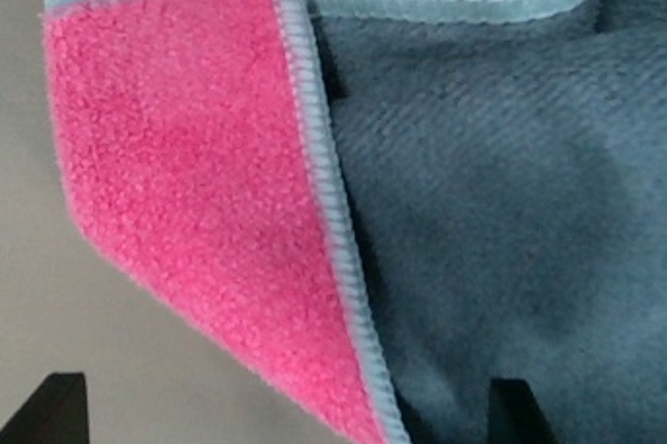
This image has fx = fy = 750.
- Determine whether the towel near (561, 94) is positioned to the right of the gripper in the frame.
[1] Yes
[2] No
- 1
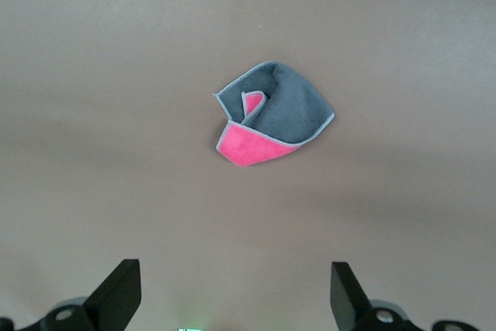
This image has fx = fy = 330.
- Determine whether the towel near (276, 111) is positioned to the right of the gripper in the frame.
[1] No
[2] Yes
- 2
